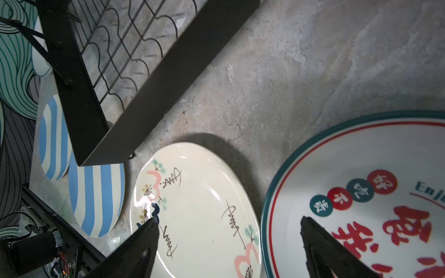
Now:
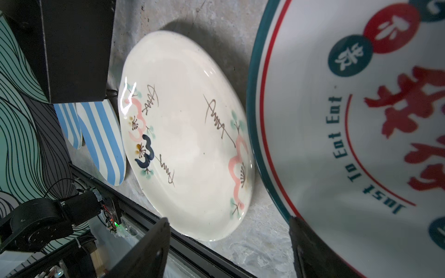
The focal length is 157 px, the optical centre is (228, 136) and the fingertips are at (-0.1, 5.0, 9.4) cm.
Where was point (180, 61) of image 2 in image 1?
[210, 169]
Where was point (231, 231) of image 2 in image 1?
out of view
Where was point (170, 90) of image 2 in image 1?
[194, 180]
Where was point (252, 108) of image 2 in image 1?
[264, 231]
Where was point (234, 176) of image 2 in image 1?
[238, 271]
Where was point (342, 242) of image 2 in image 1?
out of view
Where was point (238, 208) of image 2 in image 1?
out of view
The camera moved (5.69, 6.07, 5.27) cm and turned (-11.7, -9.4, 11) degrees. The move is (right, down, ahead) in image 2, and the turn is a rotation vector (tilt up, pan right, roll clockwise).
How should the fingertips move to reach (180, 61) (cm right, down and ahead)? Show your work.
Same point in image 1: (210, 169)
Lens distortion: small, but non-square pixels can throw off triangulation
Depth by eye: about 13.8 cm
Right of the camera: about -4.2 cm
Down from the camera: about -6.3 cm
From the fingertips = (right, down, depth) - fingertips = (-4.2, -6.3, 13.8) - (-0.1, 5.0, 9.4) = (-4.1, -11.3, 4.4) cm
Between the fingers? no
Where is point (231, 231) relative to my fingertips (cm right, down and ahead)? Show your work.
Same point in image 1: out of view, so can't triangulate
Depth by eye: about 13.7 cm
Right of the camera: about 0.3 cm
Down from the camera: about 7.7 cm
From the fingertips = (right, down, depth) - fingertips = (0.3, 7.7, 13.7) - (-0.1, 5.0, 9.4) = (0.4, 2.7, 4.3) cm
Between the fingers? no
